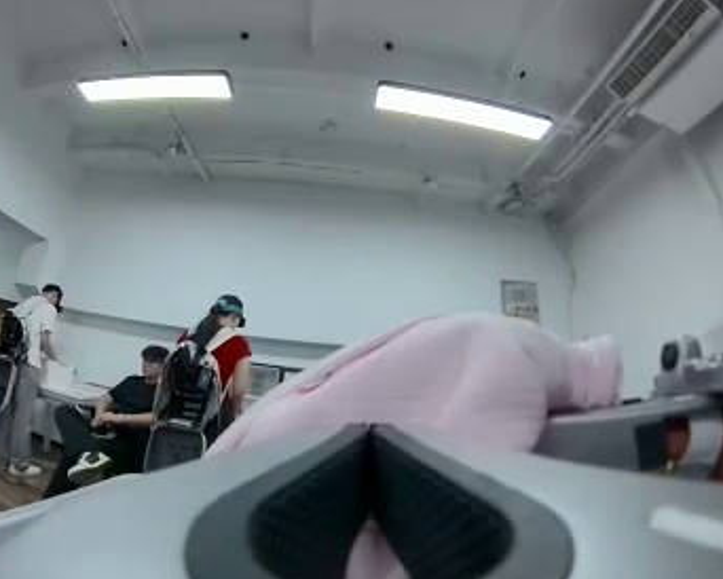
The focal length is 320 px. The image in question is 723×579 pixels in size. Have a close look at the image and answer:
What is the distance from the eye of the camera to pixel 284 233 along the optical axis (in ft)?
9.647

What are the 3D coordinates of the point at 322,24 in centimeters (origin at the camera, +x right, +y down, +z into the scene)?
(-25.8, -175.0, 169.8)

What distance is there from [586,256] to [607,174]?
85.8 cm

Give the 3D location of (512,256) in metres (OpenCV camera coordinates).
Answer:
(1.555, -0.323, 3.091)

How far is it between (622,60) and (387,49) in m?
1.590

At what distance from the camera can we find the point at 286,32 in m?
1.798

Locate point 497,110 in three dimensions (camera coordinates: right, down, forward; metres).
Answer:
(0.836, -1.077, 1.681)

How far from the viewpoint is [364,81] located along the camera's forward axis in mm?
1922

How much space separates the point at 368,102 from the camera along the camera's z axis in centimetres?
228.9

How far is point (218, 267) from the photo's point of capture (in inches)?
111.20

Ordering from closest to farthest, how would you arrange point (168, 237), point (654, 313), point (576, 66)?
point (576, 66), point (654, 313), point (168, 237)

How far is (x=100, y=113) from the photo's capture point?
2349mm

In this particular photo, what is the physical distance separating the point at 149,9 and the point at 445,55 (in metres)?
2.168

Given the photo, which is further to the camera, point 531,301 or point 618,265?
point 531,301

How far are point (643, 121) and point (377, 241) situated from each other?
8.671 feet

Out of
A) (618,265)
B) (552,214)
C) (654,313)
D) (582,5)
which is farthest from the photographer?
(552,214)

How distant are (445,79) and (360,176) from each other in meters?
1.246

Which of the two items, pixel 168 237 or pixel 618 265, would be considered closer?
pixel 618 265

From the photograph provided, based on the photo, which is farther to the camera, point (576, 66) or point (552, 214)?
point (552, 214)

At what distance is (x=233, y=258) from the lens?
2.850m

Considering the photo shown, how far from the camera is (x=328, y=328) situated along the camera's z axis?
2.793 m

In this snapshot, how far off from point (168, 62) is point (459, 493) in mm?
2906

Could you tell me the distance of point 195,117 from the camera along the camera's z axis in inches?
95.82
